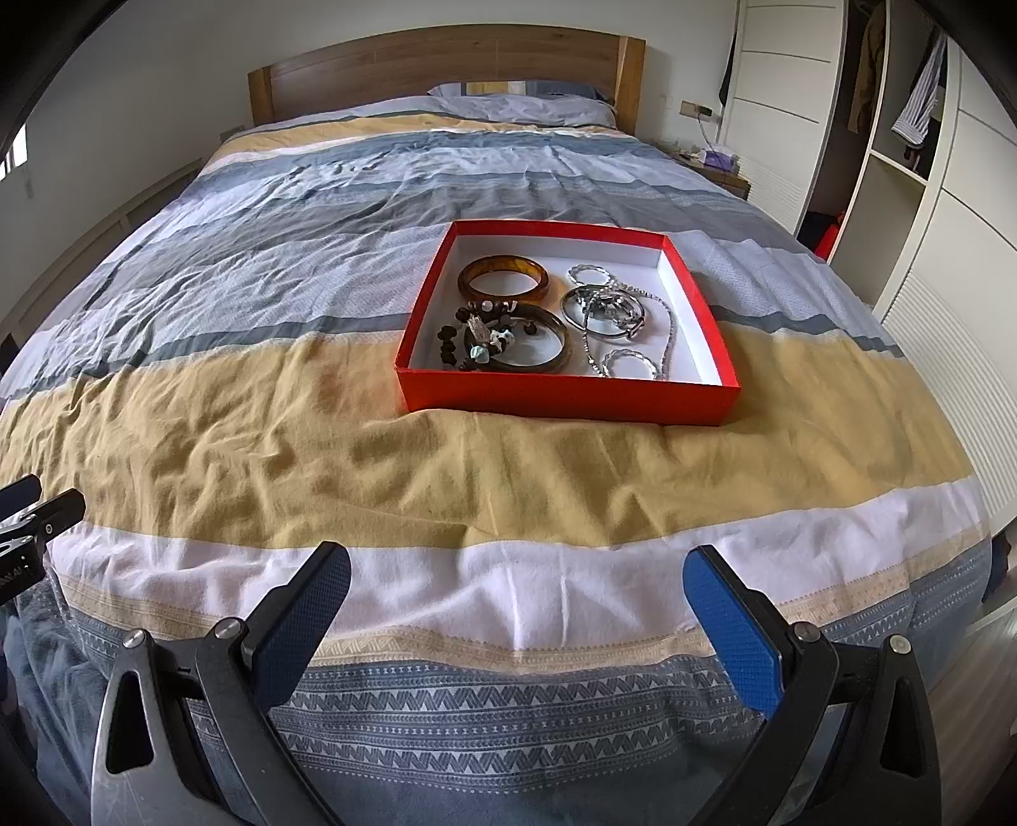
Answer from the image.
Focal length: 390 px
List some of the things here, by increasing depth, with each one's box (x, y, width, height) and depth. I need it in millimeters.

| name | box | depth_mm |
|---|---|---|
| red box | [395, 220, 346, 205] | 207 |
| brown bangle | [463, 303, 108, 71] | 284 |
| silver bracelet | [560, 285, 86, 56] | 298 |
| brown bangle | [458, 255, 92, 47] | 323 |
| wooden nightstand | [661, 147, 90, 53] | 1306 |

